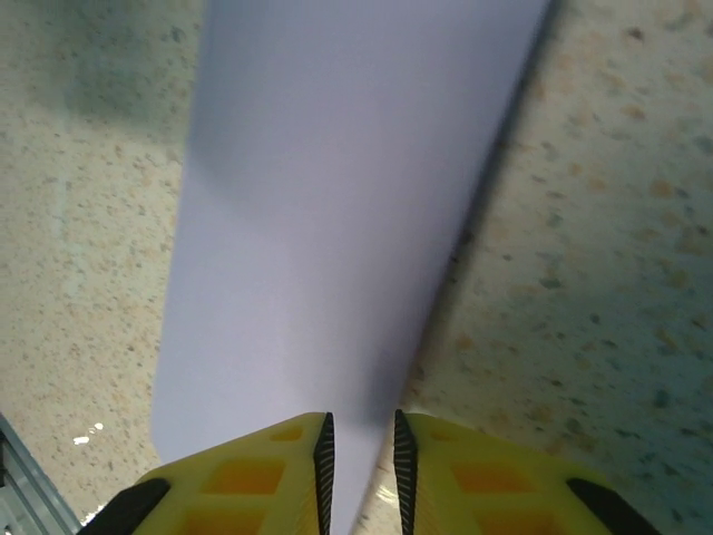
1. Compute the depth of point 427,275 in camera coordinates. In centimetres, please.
9.6 centimetres.
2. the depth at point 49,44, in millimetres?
180 millimetres.
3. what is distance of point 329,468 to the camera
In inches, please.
3.5 inches.
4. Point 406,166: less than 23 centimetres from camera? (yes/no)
Yes.
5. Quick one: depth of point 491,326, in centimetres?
8.9 centimetres.
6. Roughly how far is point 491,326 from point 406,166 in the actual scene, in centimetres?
3.8 centimetres.
